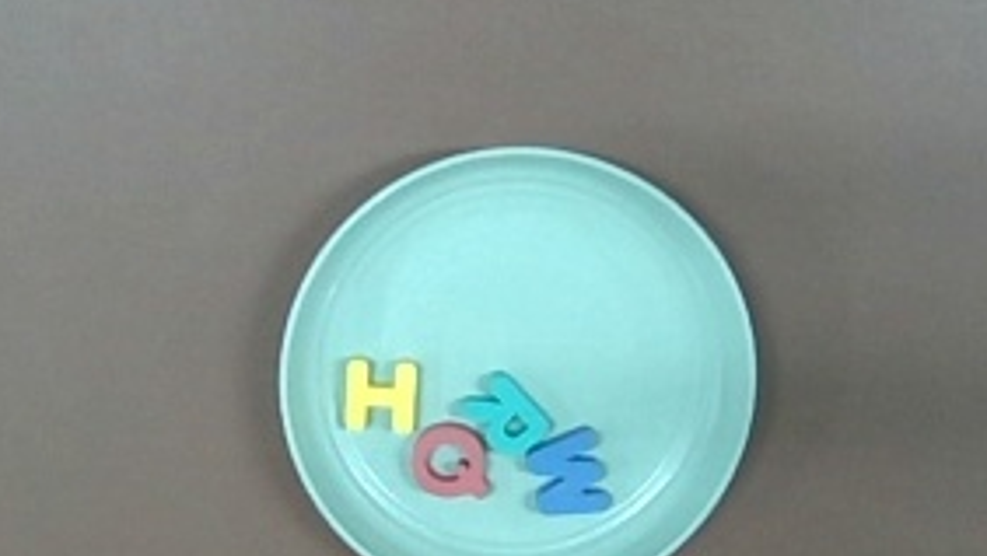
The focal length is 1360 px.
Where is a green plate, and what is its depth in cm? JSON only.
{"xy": [540, 267], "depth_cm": 58.0}
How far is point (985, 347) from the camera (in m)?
0.604
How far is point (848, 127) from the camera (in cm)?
58.0
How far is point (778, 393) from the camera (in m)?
0.602
